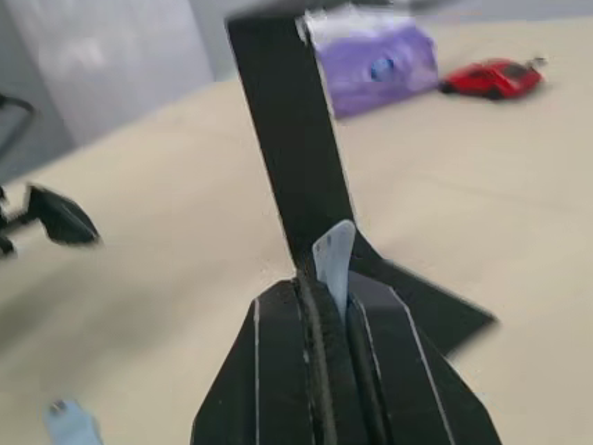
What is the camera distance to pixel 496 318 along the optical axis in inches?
11.29

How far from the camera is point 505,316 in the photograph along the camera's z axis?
28.8 cm

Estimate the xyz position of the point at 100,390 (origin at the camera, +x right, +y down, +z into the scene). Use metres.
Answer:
(-0.120, 0.102, 0.321)

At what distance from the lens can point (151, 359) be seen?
0.334m

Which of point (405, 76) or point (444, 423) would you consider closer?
point (444, 423)

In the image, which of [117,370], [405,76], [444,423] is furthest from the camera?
[405,76]

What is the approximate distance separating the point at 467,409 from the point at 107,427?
27.6 centimetres

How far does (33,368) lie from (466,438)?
14.37 inches

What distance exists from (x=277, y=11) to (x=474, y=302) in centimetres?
18.3

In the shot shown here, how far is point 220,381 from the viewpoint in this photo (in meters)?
0.068

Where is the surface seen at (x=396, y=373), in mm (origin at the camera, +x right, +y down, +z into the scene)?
(12, 18, 67)

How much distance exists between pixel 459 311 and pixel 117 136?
0.616m

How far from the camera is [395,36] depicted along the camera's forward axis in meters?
0.588

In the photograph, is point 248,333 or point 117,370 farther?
point 117,370

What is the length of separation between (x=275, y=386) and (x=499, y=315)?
0.251m

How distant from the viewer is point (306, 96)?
0.997ft

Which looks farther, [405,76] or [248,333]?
[405,76]

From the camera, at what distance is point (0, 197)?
0.358 m

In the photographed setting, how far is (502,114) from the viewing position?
1.653 feet

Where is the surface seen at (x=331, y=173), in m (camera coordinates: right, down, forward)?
(0.020, -0.029, 0.333)

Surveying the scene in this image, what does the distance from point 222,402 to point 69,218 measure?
33.5 cm

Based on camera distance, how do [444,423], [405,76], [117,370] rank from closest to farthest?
[444,423], [117,370], [405,76]

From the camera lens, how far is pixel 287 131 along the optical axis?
0.307 metres
